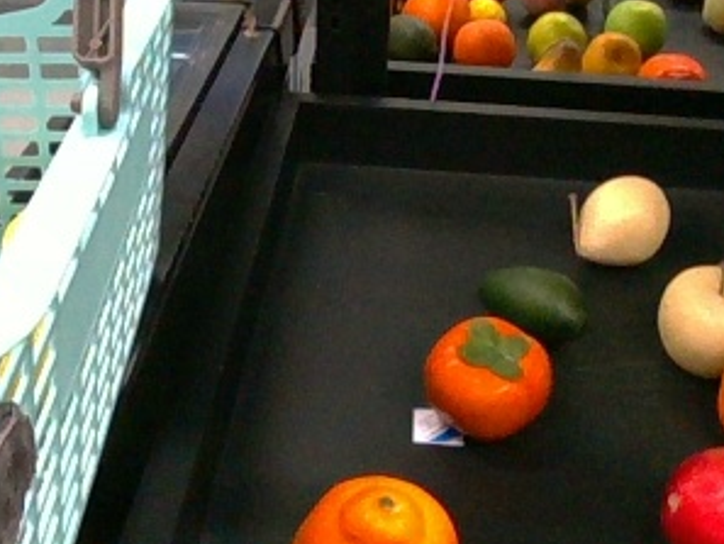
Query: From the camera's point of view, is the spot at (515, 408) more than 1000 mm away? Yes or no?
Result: no
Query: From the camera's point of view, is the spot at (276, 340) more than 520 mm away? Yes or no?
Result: yes
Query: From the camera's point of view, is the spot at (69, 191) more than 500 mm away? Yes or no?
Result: no
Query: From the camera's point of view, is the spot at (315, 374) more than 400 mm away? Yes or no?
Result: yes
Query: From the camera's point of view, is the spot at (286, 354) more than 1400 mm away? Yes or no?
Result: no
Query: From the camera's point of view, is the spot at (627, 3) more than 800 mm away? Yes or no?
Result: yes
